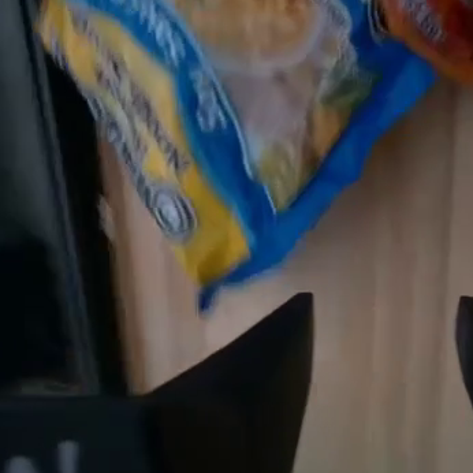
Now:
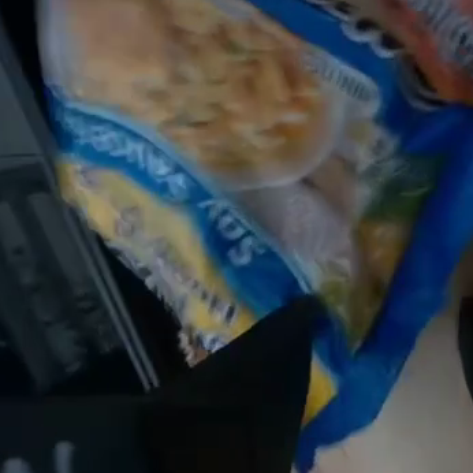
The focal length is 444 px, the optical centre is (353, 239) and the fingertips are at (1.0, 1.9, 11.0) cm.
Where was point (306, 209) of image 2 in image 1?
[272, 98]
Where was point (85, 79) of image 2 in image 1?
out of view
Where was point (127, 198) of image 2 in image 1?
[120, 52]
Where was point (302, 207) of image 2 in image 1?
[269, 95]
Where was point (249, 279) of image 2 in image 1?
[207, 144]
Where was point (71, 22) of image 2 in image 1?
out of view
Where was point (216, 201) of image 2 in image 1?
[203, 74]
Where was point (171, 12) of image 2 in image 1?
out of view
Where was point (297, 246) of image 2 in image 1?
[254, 125]
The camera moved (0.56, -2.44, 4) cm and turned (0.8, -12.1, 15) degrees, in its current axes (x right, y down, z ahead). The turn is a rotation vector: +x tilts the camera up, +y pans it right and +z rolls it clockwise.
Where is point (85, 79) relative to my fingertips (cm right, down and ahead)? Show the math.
Match in image 1: out of view, so can't triangulate
Depth ~ 10.9 cm
Right of the camera = (x - centre x) * depth / focal length = (85 - 353) * 10.9 / 444 = -6.6 cm
Down from the camera = (y - centre y) * depth / focal length = (79 - 239) * 10.9 / 444 = -3.9 cm
From the fingertips = (right, down, depth) - fingertips = (-6.6, -3.9, 10.9) - (1.0, 1.9, 11.0) = (-7.6, -5.8, -0.1) cm
Would the fingertips close on that exact spot? no
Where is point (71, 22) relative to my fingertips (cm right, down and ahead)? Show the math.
Match in image 1: out of view, so can't triangulate
Depth ~ 10.6 cm
Right of the camera = (x - centre x) * depth / focal length = (71 - 353) * 10.6 / 444 = -6.7 cm
Down from the camera = (y - centre y) * depth / focal length = (22 - 239) * 10.6 / 444 = -5.2 cm
From the fingertips = (right, down, depth) - fingertips = (-6.7, -5.2, 10.6) - (1.0, 1.9, 11.0) = (-7.7, -7.1, -0.4) cm
Would the fingertips close on that exact spot? no
